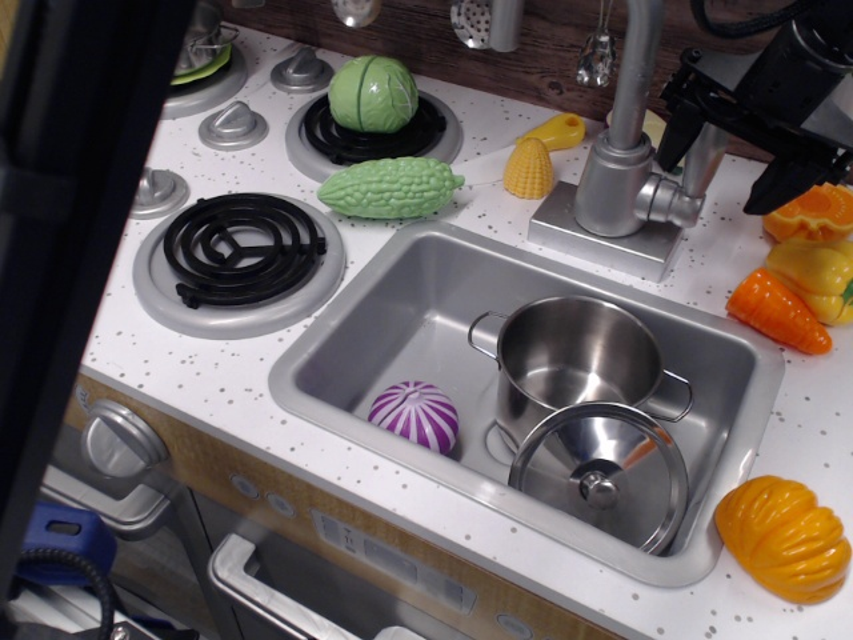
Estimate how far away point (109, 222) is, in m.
0.14
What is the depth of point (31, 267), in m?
0.14
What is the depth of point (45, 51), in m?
0.12
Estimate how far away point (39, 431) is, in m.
0.16
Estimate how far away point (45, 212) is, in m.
0.13
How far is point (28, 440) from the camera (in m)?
0.16
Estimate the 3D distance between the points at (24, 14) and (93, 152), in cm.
2.3
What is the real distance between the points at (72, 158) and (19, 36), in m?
0.02
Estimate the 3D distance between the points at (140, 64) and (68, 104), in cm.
1.3
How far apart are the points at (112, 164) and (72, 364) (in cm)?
4.2
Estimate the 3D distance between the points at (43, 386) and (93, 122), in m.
0.05
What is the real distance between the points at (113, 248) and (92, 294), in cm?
1.0
